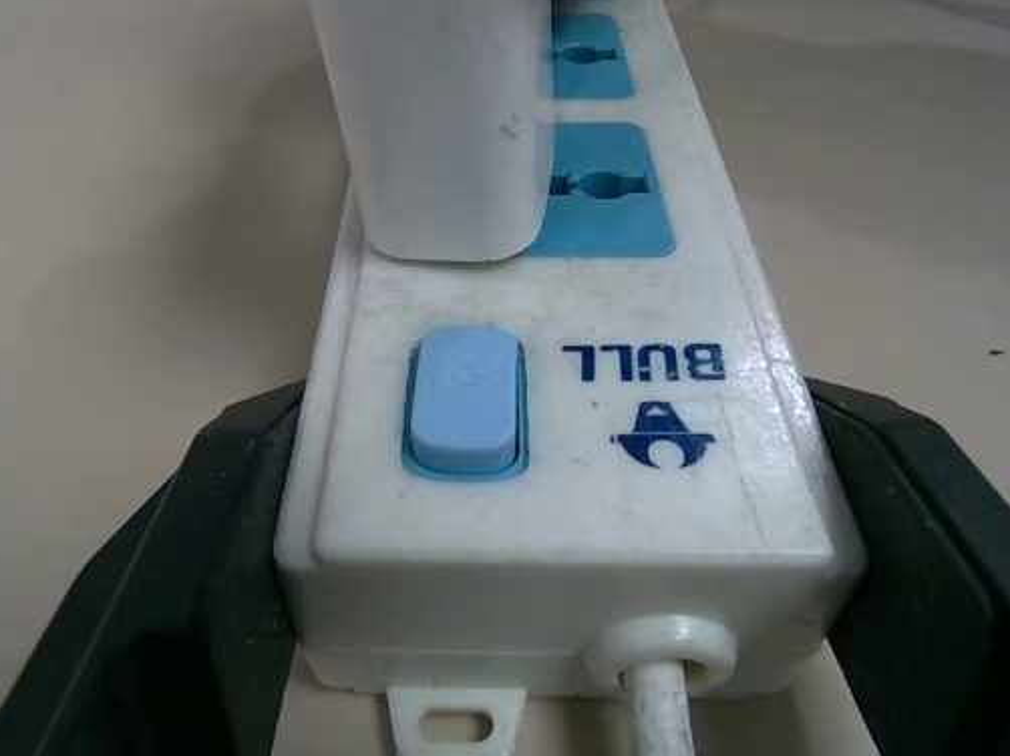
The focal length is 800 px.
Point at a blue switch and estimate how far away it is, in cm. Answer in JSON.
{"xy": [467, 403], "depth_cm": 8.2}
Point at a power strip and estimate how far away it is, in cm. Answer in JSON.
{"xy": [568, 457], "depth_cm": 8.0}
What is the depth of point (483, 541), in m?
0.074
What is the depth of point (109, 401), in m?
0.123
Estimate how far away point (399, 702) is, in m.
0.090
